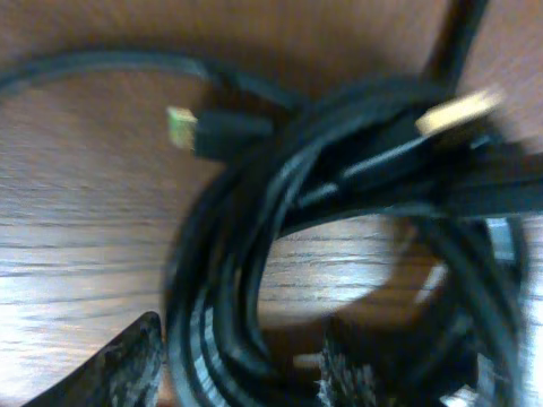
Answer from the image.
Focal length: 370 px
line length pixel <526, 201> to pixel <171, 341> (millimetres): 104
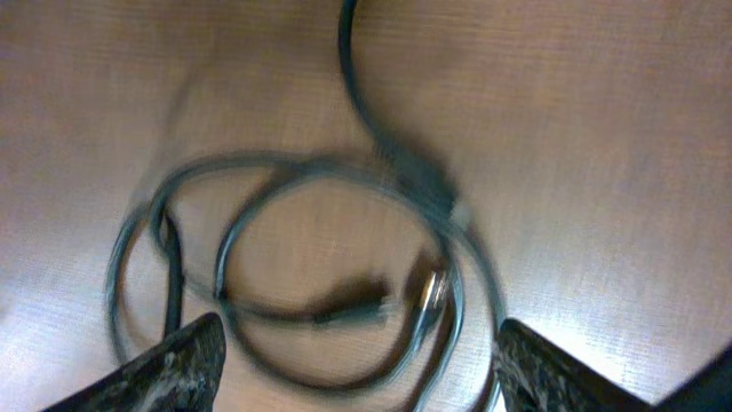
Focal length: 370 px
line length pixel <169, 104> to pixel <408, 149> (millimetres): 125
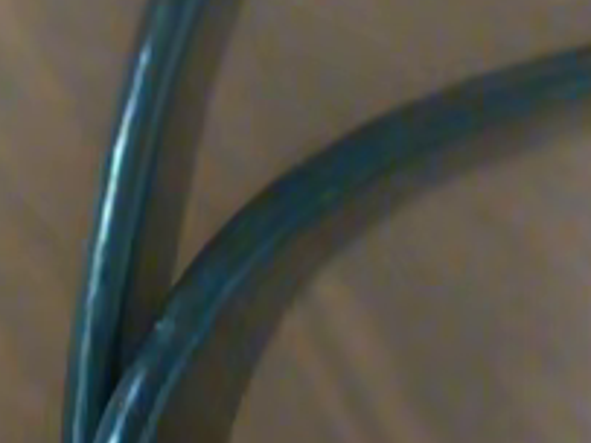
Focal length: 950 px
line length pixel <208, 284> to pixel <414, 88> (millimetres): 34
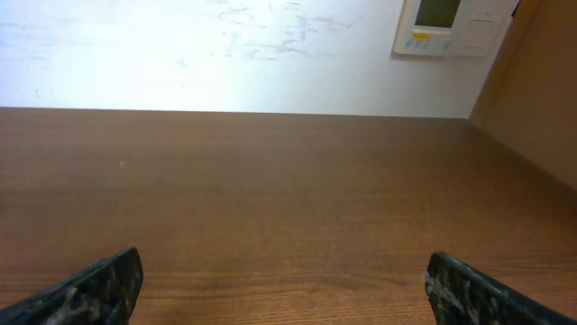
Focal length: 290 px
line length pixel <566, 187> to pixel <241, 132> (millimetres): 562
